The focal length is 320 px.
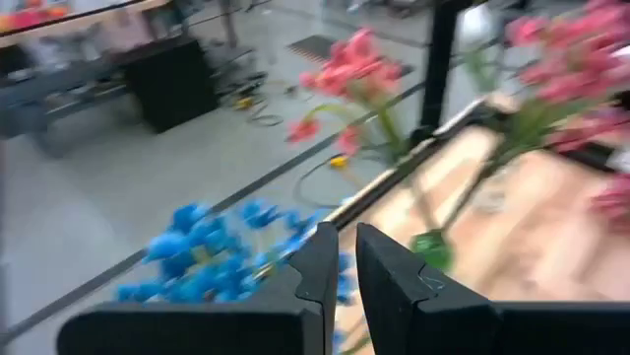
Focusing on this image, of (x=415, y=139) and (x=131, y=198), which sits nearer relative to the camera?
(x=415, y=139)

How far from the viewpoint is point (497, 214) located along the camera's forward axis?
0.575 meters

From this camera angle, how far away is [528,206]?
58.1 cm

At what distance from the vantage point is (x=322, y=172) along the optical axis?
2.022m

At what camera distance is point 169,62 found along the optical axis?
2.315 m

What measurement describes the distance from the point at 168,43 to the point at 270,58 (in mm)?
1219

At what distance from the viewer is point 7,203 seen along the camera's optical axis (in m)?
2.066

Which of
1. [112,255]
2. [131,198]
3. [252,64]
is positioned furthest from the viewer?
[252,64]

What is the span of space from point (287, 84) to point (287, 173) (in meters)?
1.225

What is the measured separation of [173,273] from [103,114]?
10.693 ft

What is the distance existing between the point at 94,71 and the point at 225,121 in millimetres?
988

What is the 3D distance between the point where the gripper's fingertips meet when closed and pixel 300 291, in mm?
50

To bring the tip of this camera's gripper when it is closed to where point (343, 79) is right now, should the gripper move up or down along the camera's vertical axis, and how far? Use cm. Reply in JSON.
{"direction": "up", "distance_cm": 12.3}

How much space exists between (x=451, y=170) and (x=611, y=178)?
0.955 ft

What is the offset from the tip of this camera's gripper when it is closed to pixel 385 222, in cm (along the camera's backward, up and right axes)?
(-47.8, -5.8, 11.4)

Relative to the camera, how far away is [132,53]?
227.8cm

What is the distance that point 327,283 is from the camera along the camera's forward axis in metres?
0.065

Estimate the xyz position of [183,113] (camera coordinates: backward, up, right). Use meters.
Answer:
(-2.575, 0.539, -1.088)

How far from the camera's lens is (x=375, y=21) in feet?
12.873

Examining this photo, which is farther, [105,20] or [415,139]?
[105,20]

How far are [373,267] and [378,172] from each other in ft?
6.296

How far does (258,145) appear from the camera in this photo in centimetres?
229.6

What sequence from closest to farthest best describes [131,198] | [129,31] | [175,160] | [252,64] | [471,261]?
[471,261] < [131,198] < [175,160] < [129,31] < [252,64]

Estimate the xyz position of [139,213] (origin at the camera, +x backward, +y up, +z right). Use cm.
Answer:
(-189.8, -19.7, -106.9)

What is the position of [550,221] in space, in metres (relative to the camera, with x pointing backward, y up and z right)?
(-0.551, -0.071, 0.407)

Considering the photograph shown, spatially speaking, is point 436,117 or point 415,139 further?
point 436,117

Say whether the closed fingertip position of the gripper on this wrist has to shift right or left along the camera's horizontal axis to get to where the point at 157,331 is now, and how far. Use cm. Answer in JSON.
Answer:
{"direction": "left", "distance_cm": 2.8}
